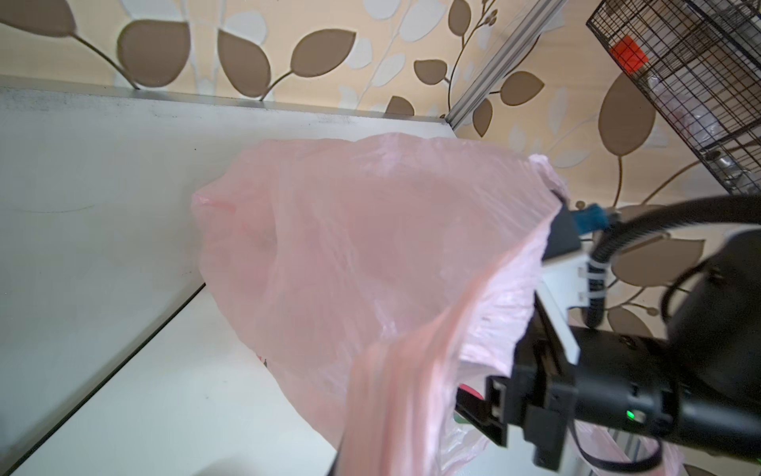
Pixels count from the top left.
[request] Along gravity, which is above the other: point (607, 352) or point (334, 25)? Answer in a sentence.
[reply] Point (607, 352) is higher.
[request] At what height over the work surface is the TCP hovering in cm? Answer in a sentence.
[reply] I'd estimate 22.3 cm.
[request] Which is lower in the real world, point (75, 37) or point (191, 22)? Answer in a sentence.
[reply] Point (75, 37) is lower.
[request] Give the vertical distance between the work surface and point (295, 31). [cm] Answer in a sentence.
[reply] Its height is 10.3 cm.
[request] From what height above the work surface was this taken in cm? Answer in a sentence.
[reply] It's 31.9 cm up.
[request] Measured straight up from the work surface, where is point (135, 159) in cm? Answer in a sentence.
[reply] Its height is 0.0 cm.
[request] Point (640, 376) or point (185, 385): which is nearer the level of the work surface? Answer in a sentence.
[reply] Point (185, 385) is lower.
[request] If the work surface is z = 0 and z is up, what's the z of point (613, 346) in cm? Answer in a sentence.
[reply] Its height is 23.3 cm.
